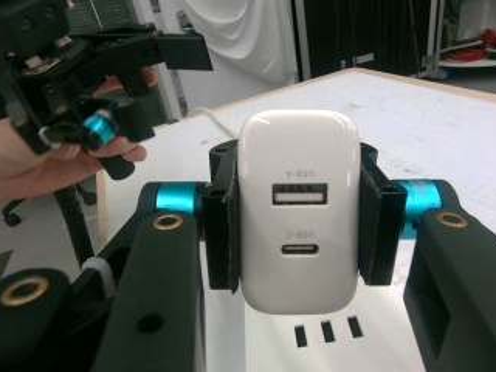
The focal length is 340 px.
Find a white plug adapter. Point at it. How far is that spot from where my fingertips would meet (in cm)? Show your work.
Where the fingertips would meet: pixel (290, 205), depth ≈ 11.2 cm
White plug adapter: pixel (298, 158), depth ≈ 9.1 cm
Ahead = object depth - fingertip depth = 9.1 - 11.2 = -2.1 cm
Right of the fingertips ≈ 0.1 cm
Down from the fingertips ≈ -1.4 cm
Total distance = √(ahead² + right² + down²) = √((-2.1)² + 0.1² + (-1.4)²) = 2.5 cm
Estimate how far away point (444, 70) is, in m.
2.585
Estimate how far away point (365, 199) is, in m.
0.091
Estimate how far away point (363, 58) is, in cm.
138.1
